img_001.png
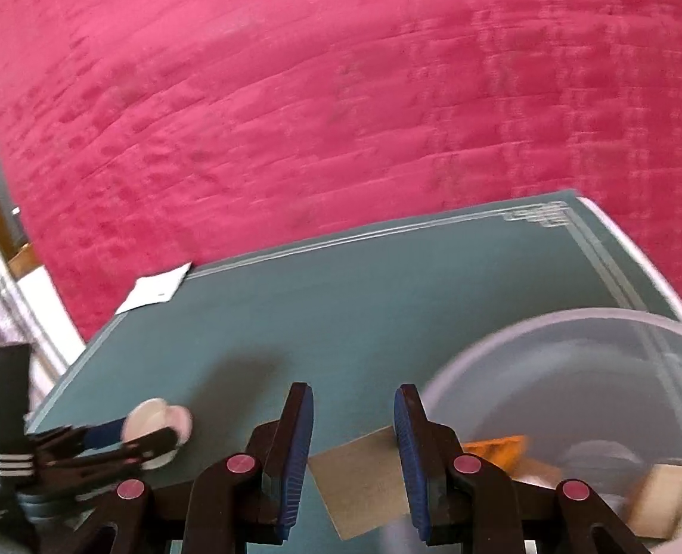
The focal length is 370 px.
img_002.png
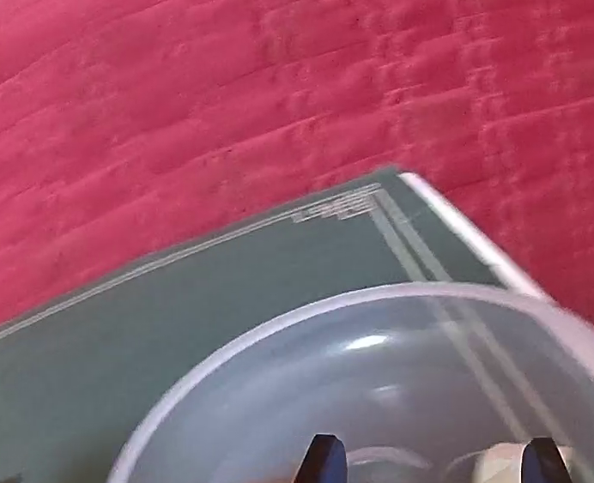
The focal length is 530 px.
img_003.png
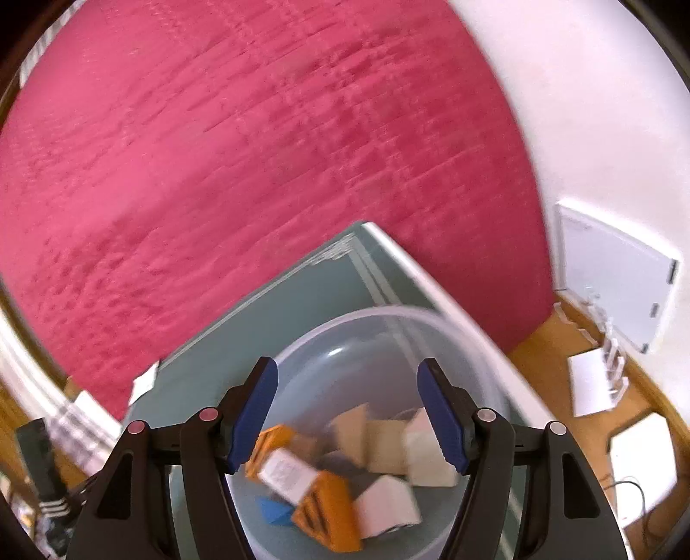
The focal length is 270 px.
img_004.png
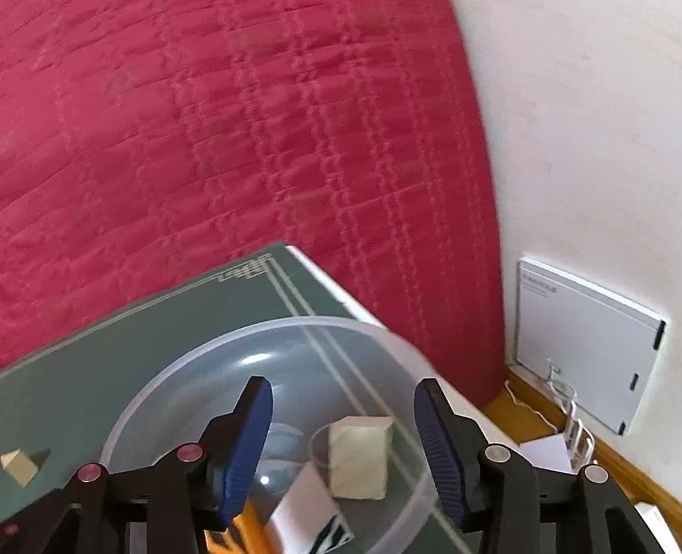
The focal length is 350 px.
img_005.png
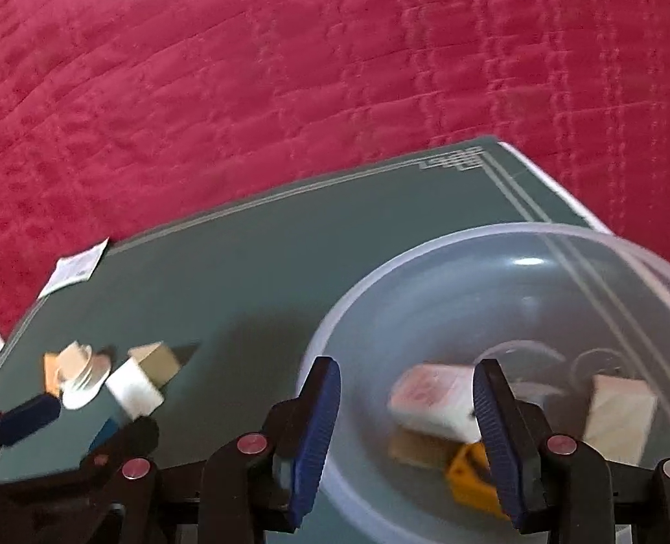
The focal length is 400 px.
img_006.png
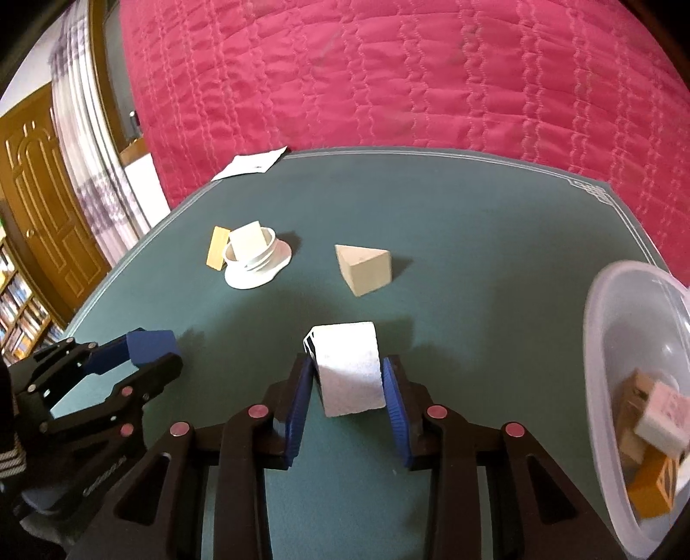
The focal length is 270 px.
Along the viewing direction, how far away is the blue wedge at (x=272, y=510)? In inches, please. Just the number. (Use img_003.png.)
5.1

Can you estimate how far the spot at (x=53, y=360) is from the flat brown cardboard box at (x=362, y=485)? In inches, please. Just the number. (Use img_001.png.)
88.5

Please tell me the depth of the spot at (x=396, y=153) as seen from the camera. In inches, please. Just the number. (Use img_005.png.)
21.7

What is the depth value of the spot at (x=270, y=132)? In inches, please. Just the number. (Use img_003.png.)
16.7

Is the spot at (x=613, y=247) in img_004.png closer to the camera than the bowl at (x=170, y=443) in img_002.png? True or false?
False.

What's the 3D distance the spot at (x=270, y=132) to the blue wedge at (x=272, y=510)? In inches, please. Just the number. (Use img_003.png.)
21.5

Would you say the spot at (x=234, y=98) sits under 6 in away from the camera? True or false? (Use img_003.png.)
False.

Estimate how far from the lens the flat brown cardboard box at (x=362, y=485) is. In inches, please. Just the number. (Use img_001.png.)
4.2

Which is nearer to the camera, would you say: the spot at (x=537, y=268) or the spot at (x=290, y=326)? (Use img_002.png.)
spot at (x=290, y=326)

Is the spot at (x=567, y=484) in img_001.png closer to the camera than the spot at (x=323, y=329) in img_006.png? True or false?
True.

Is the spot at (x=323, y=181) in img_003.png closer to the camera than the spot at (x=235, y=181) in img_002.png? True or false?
True.

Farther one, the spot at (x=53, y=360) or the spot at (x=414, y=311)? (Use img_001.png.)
spot at (x=53, y=360)

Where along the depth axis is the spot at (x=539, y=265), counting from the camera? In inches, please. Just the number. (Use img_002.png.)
24.7

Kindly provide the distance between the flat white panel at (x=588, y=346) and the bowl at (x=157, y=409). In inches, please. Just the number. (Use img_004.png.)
32.0

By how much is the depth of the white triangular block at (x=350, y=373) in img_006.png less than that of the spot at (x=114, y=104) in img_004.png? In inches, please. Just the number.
12.1

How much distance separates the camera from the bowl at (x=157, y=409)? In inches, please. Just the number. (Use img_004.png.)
9.1

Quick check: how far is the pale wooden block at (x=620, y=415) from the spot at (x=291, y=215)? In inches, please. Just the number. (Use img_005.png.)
16.0

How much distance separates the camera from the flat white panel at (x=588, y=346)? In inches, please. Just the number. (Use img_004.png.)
25.2

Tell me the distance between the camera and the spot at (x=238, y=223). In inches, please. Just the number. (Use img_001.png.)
23.1

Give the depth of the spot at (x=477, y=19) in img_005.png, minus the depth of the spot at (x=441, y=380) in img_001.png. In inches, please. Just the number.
9.4

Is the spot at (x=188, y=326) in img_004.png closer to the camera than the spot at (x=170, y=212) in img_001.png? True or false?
True.

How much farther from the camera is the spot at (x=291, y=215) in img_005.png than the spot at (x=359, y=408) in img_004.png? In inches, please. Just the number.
9.9

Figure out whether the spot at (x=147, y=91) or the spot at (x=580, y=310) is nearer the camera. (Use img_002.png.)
spot at (x=147, y=91)

